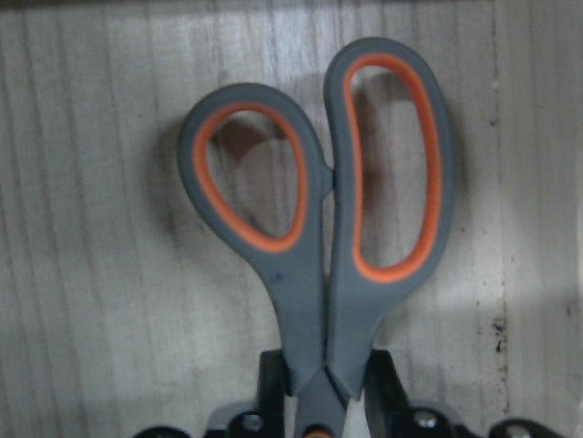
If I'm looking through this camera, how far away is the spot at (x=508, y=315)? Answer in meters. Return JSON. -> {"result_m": 0.166}
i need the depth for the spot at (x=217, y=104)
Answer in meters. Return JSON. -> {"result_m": 0.137}
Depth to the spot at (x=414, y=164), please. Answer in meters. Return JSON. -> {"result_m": 0.156}
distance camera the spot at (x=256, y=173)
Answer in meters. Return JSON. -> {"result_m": 0.154}
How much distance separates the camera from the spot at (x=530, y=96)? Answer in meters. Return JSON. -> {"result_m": 0.141}
